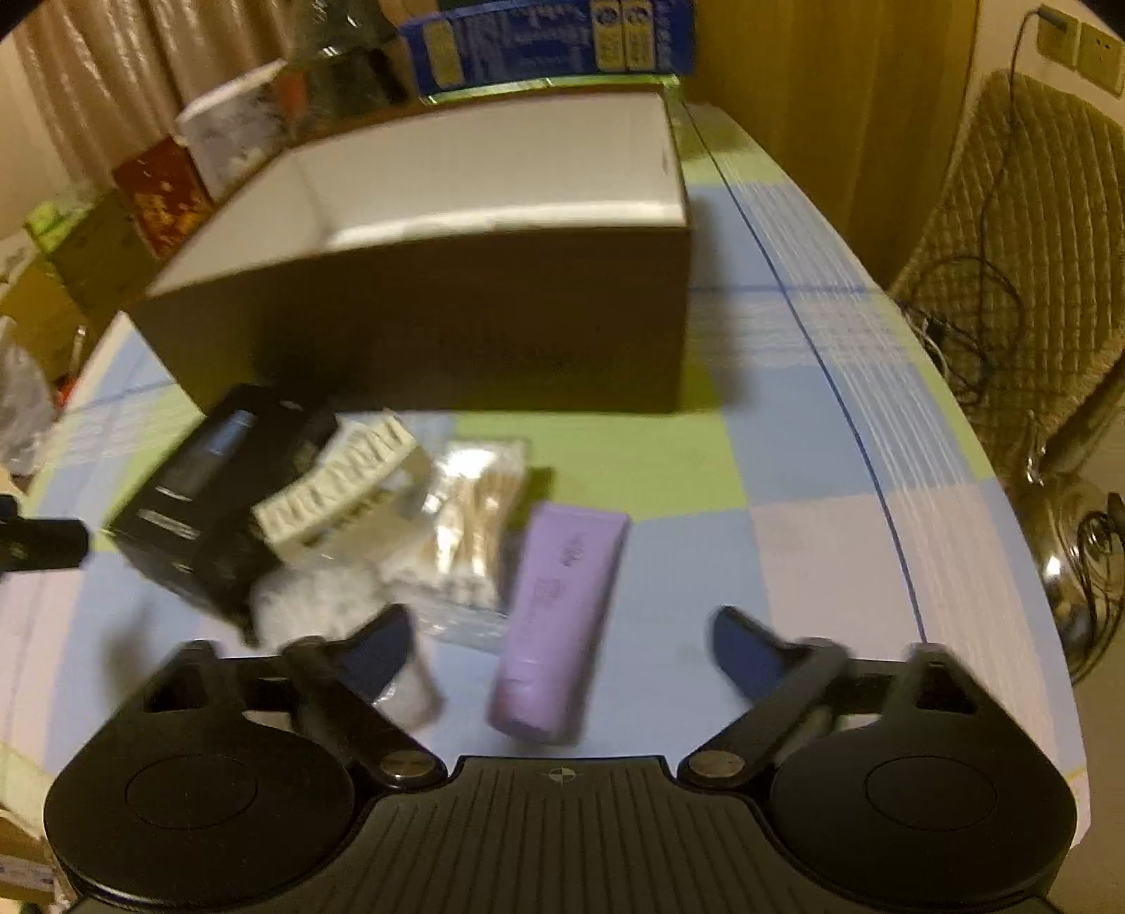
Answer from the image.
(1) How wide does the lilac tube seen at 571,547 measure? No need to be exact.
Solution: It measures about 35 millimetres.
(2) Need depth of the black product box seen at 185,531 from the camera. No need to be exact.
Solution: Roughly 193 millimetres.
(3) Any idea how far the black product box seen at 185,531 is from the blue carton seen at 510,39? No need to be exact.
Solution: Around 497 millimetres, point to point.
